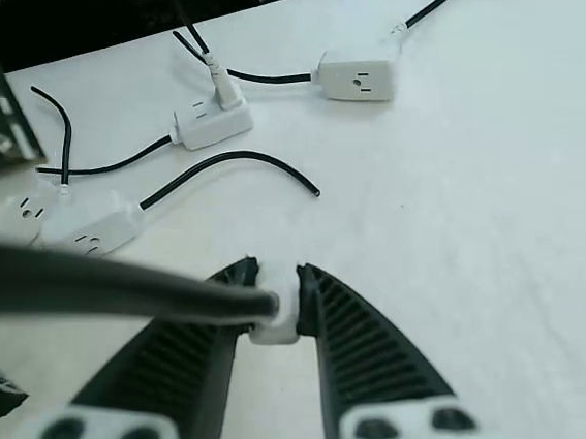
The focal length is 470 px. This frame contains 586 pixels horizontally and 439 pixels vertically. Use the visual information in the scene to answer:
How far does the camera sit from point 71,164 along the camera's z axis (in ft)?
1.04

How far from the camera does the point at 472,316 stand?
0.696ft

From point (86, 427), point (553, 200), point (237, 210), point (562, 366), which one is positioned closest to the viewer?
point (86, 427)

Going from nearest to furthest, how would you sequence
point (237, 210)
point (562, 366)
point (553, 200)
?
point (562, 366) < point (553, 200) < point (237, 210)

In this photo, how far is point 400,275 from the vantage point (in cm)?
22.9

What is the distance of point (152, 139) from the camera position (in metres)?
0.31

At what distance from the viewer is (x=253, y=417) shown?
21.2cm

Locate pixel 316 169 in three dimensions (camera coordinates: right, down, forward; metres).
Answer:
(0.014, -0.029, 0.271)

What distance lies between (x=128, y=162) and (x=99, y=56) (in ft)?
0.41

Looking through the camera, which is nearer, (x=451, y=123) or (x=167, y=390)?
(x=167, y=390)

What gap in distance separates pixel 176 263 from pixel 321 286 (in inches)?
6.19

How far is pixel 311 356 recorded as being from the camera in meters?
0.22

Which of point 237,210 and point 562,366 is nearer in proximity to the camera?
point 562,366

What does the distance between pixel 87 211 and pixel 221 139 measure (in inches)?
3.55

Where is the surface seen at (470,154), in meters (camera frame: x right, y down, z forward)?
(0.095, -0.035, 0.253)

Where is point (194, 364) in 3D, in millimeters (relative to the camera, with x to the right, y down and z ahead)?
(-19, 29, 93)

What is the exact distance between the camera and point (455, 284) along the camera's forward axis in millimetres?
221

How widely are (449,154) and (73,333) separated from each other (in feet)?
0.74

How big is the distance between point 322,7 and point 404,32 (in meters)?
0.08

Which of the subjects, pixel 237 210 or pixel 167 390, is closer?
pixel 167 390

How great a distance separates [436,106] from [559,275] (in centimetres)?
11.4

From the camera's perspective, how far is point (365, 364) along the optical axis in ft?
0.31

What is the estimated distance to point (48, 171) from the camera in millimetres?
314
